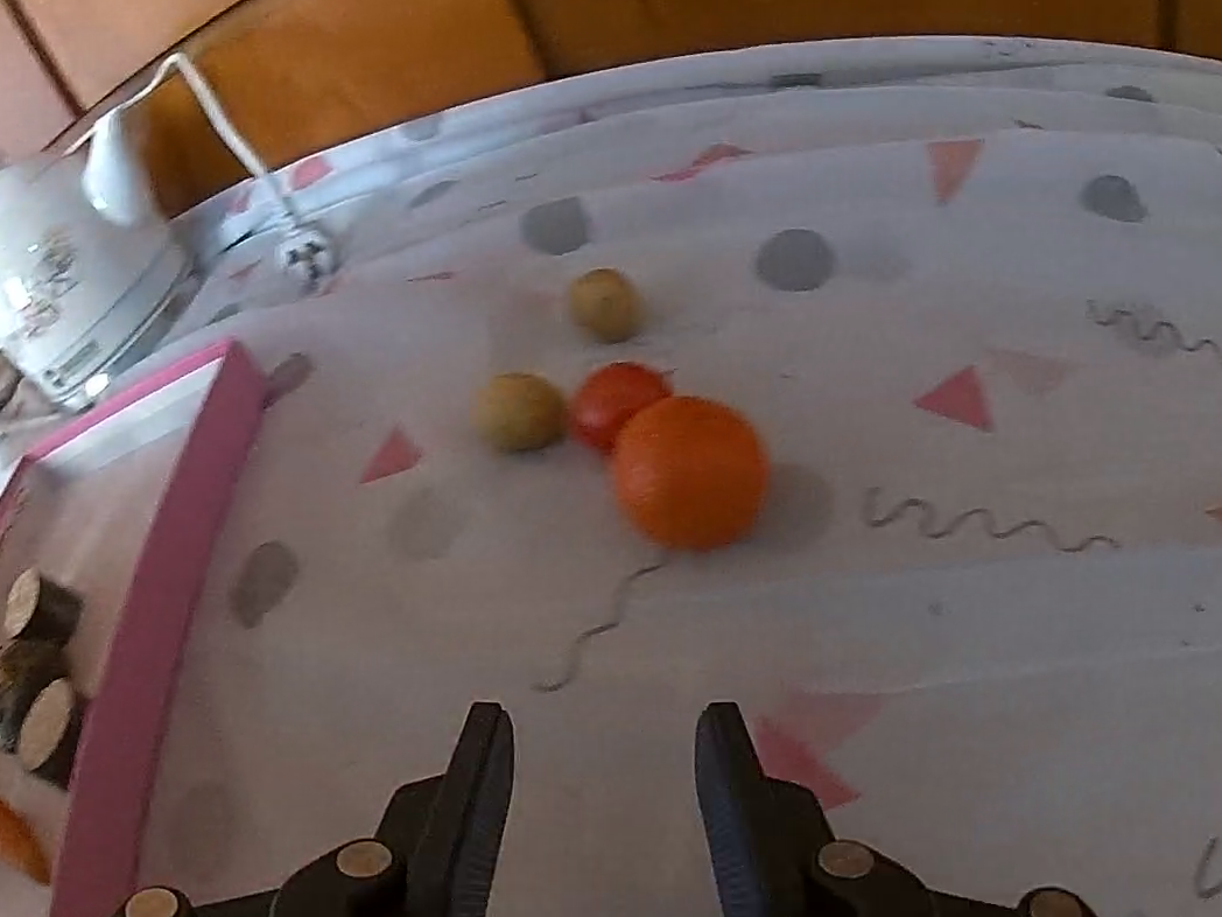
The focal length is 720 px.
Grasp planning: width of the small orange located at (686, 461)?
3.8 cm
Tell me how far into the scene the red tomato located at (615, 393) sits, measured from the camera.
19.5 cm
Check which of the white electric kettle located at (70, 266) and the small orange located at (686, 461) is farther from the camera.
The white electric kettle
